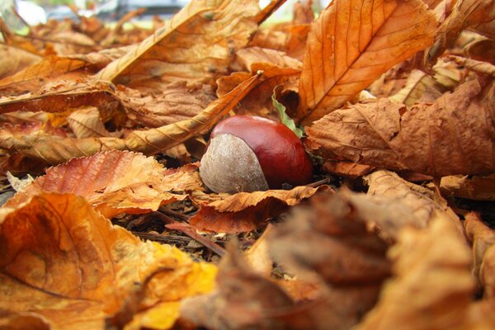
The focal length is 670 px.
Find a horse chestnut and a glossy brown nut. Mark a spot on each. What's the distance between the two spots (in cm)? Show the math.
Horse chestnut: at (253, 156), depth: about 20.9 cm
Glossy brown nut: at (271, 148), depth: about 20.8 cm
Gap across the image: about 0.6 cm
Depth gap = 20.9 - 20.8 = 0.1 cm
Total distance = sqrt(gap across the image^2 + depth gap^2) = sqrt(0.6^2 + 0.1^2) = 0.6 cm
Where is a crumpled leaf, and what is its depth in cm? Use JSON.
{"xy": [116, 183], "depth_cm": 20.0}
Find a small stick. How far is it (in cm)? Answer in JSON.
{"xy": [190, 233], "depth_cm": 19.0}
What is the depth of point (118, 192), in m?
0.195
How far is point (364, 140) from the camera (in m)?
0.199
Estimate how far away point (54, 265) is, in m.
0.166
